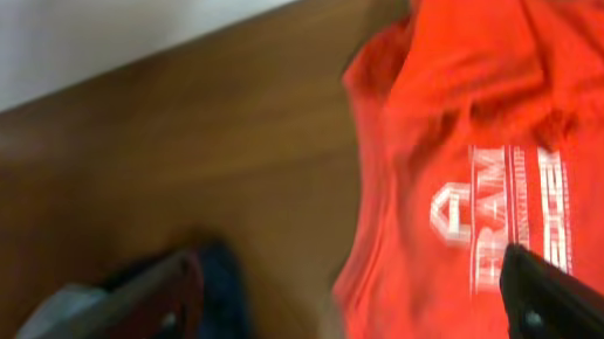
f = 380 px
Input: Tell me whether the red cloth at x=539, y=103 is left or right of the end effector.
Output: Right, no doubt.
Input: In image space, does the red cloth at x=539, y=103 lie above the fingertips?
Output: Yes.
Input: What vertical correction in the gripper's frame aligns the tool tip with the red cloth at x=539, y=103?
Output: It's 3.2 centimeters down.
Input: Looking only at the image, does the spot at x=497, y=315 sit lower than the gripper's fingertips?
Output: Yes.
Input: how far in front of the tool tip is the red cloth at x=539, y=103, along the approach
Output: 19.0 centimeters or so.
